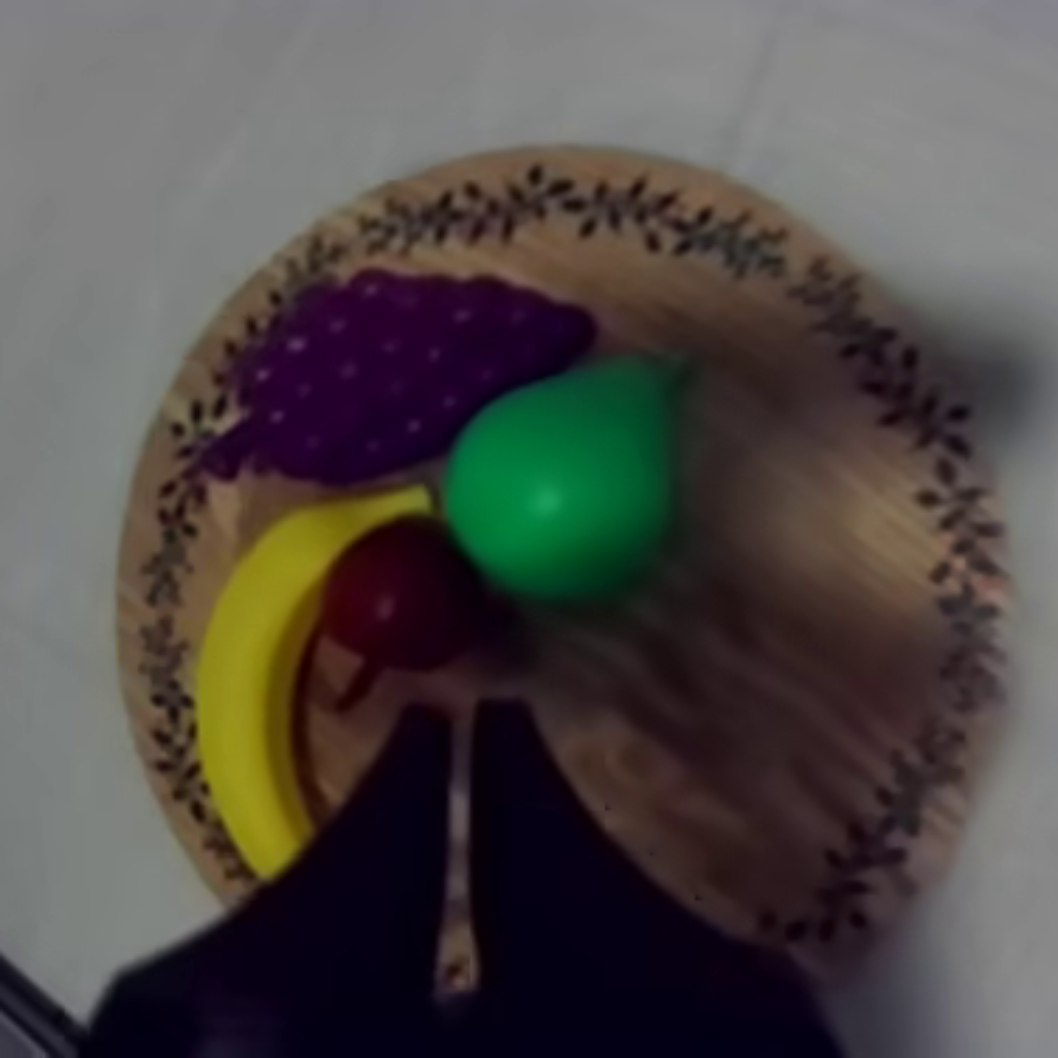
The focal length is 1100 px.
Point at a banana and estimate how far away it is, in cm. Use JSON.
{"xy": [257, 640], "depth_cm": 34.8}
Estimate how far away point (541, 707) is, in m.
0.353
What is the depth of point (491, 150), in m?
0.363
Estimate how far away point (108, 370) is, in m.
0.411
